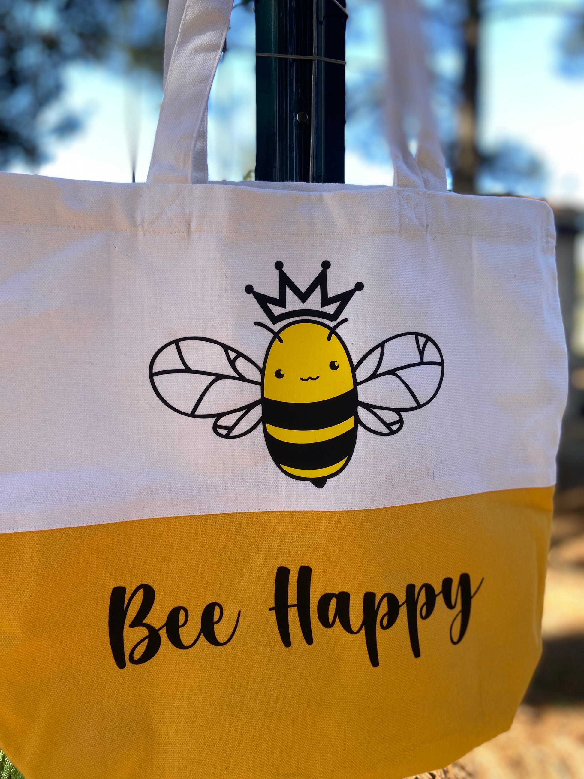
width across the printed bee graphic ... 18.0 centimeters
